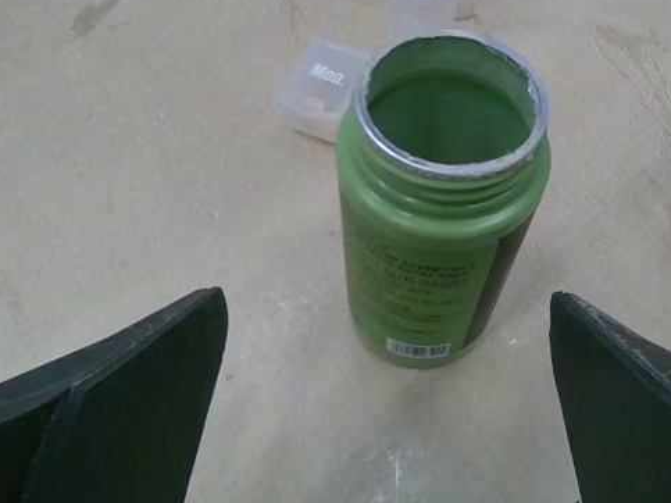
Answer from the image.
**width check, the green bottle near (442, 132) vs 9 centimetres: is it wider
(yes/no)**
no

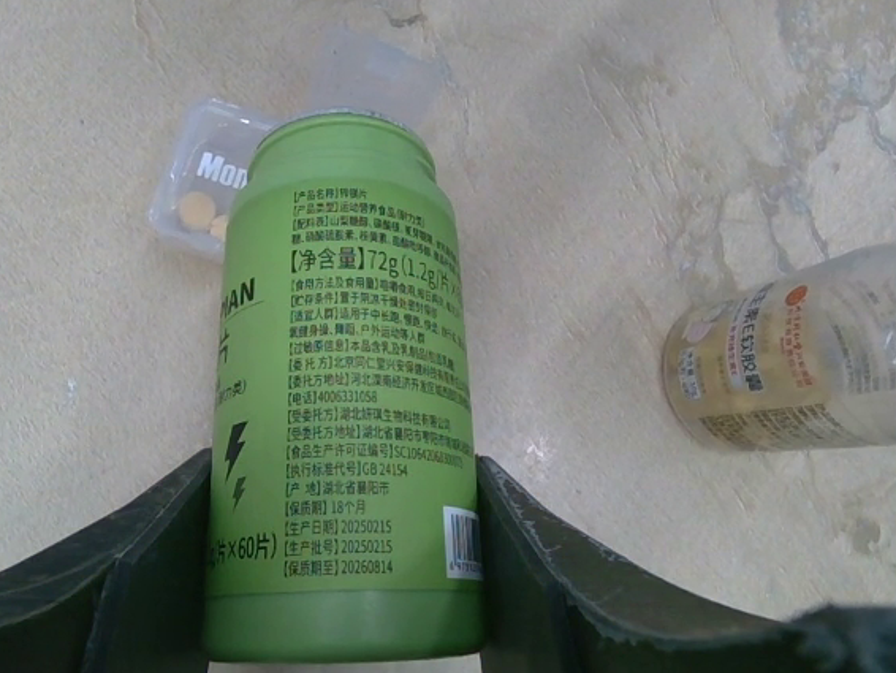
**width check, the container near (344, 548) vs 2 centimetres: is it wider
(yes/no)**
yes

